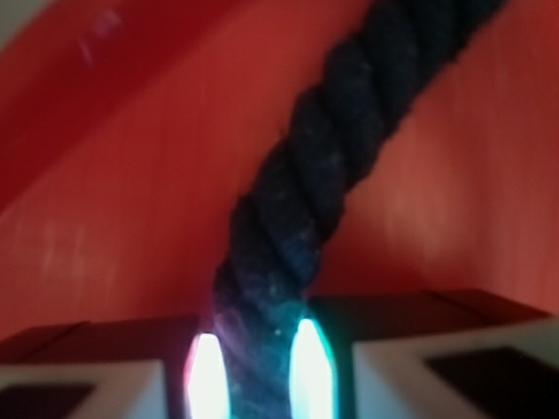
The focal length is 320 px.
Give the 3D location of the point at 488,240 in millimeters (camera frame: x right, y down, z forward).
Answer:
(48, 7, 73)

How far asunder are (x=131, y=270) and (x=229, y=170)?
3.4cm

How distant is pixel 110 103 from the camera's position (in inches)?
2.79

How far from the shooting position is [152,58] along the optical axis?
7.0cm

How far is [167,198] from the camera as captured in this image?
73 millimetres

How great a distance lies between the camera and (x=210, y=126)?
0.07m

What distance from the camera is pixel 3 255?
0.07 metres

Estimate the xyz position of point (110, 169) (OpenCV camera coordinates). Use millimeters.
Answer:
(-40, -10, 72)

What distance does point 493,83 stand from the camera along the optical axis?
2.76 inches

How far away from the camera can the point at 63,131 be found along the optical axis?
0.234ft

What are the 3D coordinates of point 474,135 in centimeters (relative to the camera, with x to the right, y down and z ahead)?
(4.4, -1.7, 7.1)

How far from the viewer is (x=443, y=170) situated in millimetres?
72

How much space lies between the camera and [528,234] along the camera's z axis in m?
0.07

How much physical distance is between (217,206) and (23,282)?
0.183ft

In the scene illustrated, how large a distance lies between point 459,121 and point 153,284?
0.08 m

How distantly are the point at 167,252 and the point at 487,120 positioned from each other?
0.08 metres

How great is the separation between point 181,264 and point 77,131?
4.1 centimetres
